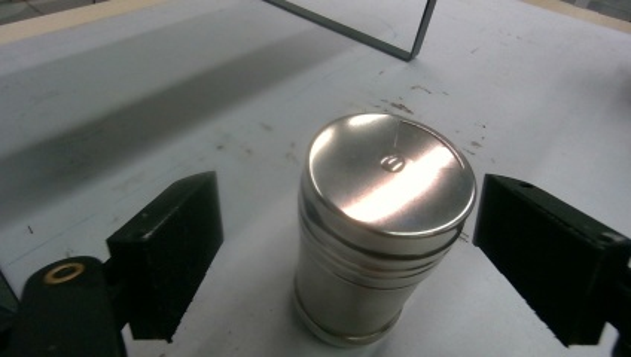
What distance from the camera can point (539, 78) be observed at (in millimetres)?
271

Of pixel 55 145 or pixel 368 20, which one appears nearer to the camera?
pixel 55 145

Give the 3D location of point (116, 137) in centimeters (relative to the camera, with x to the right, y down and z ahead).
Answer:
(-11.6, -2.4, 18.7)

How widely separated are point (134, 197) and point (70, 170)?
42 millimetres

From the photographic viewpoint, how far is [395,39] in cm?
29.8

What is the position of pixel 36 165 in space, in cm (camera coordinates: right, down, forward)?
(-14.8, -0.7, 16.9)

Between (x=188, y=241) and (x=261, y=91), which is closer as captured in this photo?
(x=188, y=241)

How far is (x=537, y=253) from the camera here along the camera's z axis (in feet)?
0.244

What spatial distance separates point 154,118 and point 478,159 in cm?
20.3

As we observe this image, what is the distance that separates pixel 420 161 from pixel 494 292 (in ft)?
0.327

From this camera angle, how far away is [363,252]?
0.224 feet

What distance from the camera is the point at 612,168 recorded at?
20.1 centimetres

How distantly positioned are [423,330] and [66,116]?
23.0cm

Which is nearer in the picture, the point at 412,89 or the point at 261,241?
the point at 261,241

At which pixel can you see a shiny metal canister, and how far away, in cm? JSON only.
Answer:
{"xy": [386, 223], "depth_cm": 6.4}

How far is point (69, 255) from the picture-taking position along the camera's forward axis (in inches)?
5.42

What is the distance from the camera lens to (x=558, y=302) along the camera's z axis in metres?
0.069

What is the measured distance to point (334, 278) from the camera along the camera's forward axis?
8.2 centimetres
